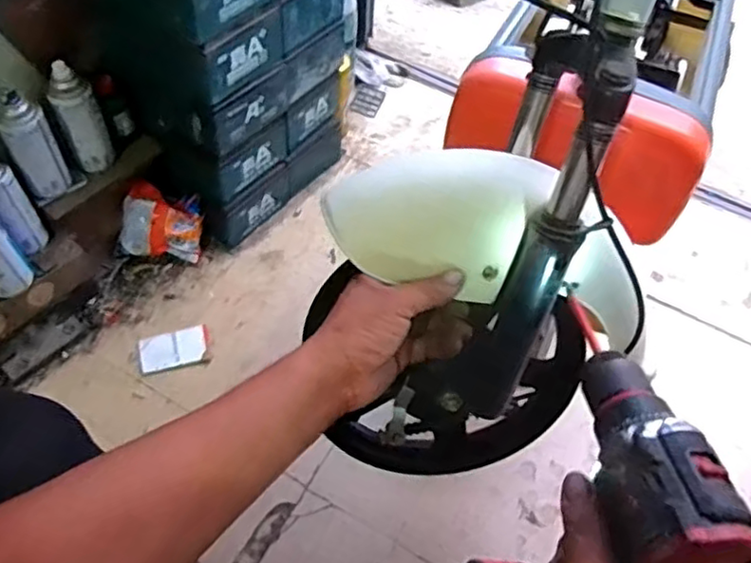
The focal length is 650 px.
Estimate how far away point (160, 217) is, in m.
1.04
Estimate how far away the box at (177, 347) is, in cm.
99.8
